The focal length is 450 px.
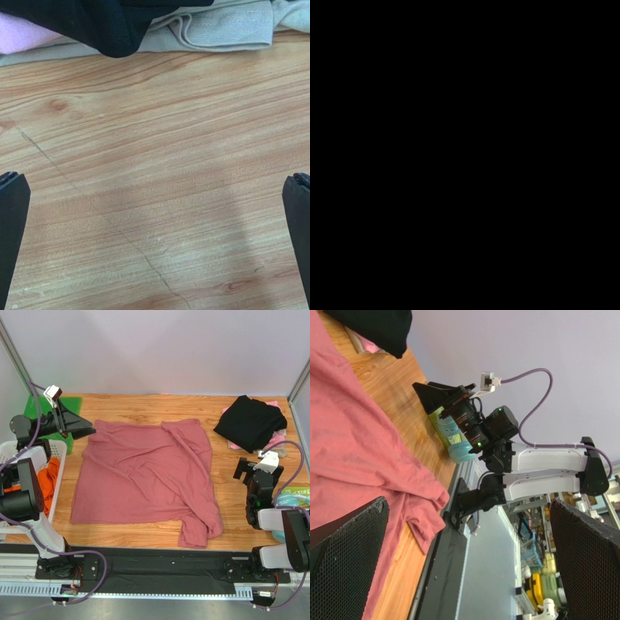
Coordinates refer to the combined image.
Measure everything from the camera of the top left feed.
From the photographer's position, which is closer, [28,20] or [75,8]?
[75,8]

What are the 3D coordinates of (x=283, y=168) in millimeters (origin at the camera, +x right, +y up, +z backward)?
(65, -7, -226)

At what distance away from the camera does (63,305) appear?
199 mm

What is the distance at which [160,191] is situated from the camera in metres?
0.221

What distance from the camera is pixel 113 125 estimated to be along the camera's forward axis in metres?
0.236

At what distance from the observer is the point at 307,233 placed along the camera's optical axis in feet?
0.427

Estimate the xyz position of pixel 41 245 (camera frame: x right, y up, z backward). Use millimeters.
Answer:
(-53, -42, -210)

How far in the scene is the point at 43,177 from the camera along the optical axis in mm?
224

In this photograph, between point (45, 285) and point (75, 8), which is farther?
point (45, 285)

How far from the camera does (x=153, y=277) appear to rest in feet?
0.668

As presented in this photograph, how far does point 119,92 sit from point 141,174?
0.165ft

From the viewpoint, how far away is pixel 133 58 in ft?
0.836

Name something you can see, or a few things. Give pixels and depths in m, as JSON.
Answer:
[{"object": "beige cloth", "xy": [259, 18], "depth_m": 0.240}]

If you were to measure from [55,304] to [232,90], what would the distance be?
5.56 inches

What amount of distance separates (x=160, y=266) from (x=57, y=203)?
58 millimetres

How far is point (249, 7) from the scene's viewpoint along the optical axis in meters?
0.243

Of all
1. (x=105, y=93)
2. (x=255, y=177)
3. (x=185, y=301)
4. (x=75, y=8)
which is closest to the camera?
(x=75, y=8)

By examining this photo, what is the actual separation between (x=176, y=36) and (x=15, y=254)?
15.4 cm
